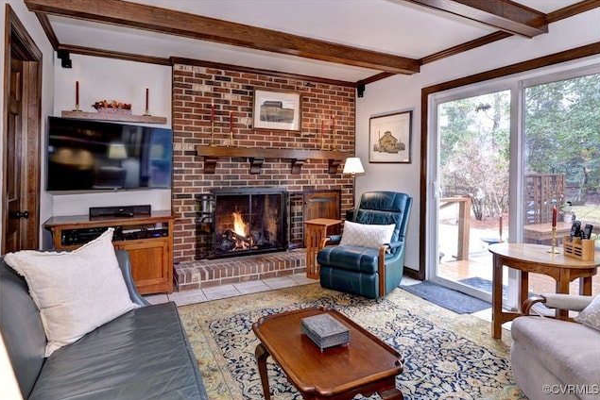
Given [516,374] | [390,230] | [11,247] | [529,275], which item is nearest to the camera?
[516,374]

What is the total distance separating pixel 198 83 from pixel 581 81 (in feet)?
11.6

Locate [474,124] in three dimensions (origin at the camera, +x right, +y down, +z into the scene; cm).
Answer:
(171, -74, 352)

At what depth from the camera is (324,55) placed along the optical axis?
3.47 meters

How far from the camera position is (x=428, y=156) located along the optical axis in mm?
3945

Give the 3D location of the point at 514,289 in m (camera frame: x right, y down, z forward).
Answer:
(1.87, 0.78, 3.15)

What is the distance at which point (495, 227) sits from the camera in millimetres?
3368

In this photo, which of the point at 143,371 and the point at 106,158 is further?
the point at 106,158

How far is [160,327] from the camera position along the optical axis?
1840 millimetres

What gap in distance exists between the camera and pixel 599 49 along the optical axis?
256cm

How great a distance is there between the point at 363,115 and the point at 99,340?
4134 mm

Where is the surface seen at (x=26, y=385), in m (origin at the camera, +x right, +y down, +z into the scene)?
(-1.00, 0.68, 1.31)

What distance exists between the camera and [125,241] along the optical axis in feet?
10.9

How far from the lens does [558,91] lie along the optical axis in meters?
2.84

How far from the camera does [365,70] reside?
4.40 meters

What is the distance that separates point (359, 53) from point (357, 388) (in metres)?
3.18

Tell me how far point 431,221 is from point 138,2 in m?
3.40

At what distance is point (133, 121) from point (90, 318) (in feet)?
8.52

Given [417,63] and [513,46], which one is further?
[417,63]

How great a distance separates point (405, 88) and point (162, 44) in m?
2.71

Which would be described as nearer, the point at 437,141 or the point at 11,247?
the point at 11,247

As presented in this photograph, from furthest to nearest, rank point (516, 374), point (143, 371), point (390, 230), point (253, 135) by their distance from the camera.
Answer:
point (253, 135)
point (390, 230)
point (516, 374)
point (143, 371)

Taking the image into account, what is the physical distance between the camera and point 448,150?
3.79m
